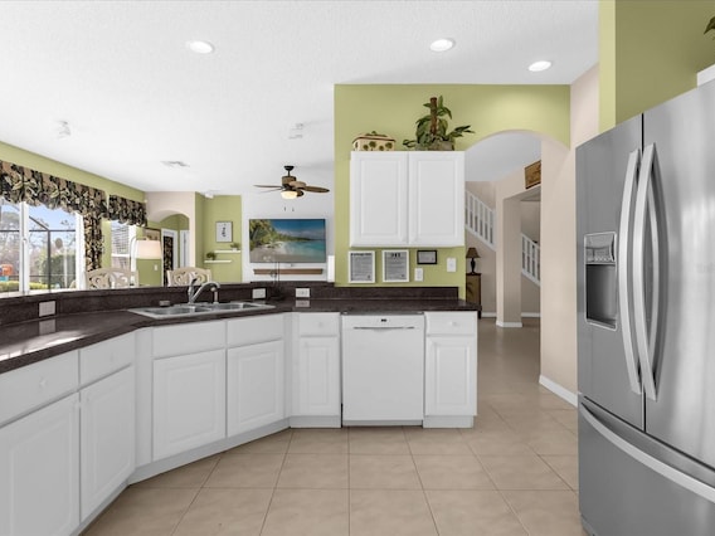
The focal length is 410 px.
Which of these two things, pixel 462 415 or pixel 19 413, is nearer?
pixel 19 413

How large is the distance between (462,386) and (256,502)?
1.60 metres

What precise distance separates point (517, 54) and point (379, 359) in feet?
8.01

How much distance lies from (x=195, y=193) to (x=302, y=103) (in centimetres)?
540

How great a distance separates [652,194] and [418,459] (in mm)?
1947

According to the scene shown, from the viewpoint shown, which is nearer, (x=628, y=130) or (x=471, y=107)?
(x=628, y=130)

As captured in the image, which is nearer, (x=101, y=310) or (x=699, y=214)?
(x=699, y=214)

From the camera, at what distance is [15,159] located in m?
5.15

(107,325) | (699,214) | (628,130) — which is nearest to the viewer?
(699,214)

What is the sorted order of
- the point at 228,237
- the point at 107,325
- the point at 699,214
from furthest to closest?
the point at 228,237, the point at 107,325, the point at 699,214

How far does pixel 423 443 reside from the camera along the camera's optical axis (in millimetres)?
2801

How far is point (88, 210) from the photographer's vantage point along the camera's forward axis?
6558mm

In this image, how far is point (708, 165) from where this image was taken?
1.20 metres

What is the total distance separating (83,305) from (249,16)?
207cm

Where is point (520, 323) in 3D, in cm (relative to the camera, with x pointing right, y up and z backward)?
(300, -104, -778)

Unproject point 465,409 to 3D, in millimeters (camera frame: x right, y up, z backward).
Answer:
(769, -1017, -3006)

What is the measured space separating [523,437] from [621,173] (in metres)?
2.08

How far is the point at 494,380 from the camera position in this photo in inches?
169

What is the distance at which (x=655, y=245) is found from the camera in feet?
4.40

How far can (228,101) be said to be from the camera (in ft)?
12.7

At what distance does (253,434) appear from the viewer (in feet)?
9.11

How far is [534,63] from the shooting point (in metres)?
3.23

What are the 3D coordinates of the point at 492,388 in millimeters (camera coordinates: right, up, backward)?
(1300, -1160, -4048)
